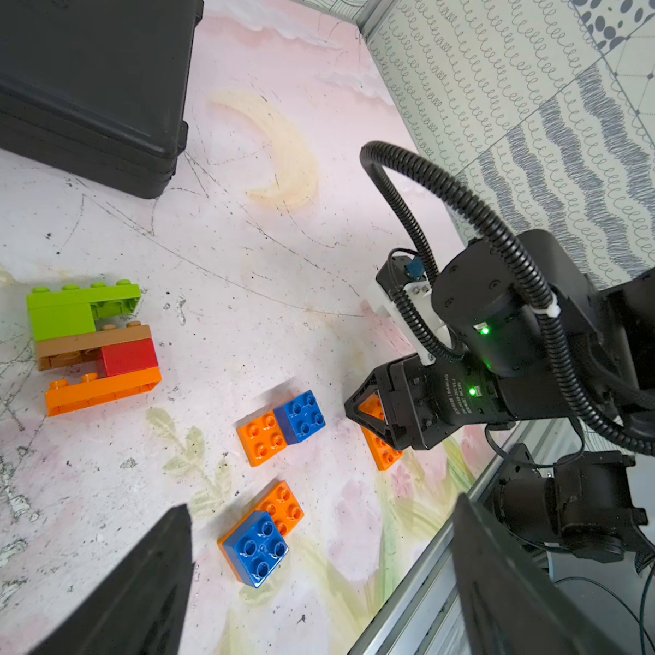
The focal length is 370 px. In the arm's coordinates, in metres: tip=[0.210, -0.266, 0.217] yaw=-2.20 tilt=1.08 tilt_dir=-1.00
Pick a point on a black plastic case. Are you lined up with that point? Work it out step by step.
Black plastic case: pixel (57, 80)
Going straight down, the gripper lands at: (149, 530)
Offset right in the image ≈ -0.125 m
Offset up in the image ≈ 0.243 m
Image right, in the arm's axes = (cos(yaw), sin(yaw)) = (cos(-2.20), sin(-2.20)) = (-0.589, -0.808)
Image up, in the arm's axes = (-sin(yaw), cos(yaw)) = (0.808, -0.589)
Move = offset right × image right + offset up × image up = -0.125 × (-0.589, -0.808) + 0.243 × (0.808, -0.589) = (0.270, -0.042) m
Target = tip + move = (0.210, -0.266) + (0.270, -0.042) = (0.480, -0.308) m
Length of the move = √(0.270² + (-0.042)²) = 0.273 m
Lined up (within 0.02 m)? 0.273 ≥ 0.02, so no
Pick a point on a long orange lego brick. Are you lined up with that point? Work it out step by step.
Long orange lego brick: pixel (67, 399)
Going straight down, the gripper lands at: (149, 530)
Offset right in the image ≈ -0.065 m
Offset up in the image ≈ 0.063 m
Image right, in the arm's axes = (cos(yaw), sin(yaw)) = (cos(-2.20), sin(-2.20)) = (-0.589, -0.808)
Image up, in the arm's axes = (-sin(yaw), cos(yaw)) = (0.808, -0.589)
Move = offset right × image right + offset up × image up = -0.065 × (-0.589, -0.808) + 0.063 × (0.808, -0.589) = (0.089, 0.015) m
Target = tip + move = (0.210, -0.266) + (0.089, 0.015) = (0.299, -0.251) m
Length of the move = √(0.089² + 0.015²) = 0.090 m
Lined up (within 0.02 m)? 0.090 ≥ 0.02, so no
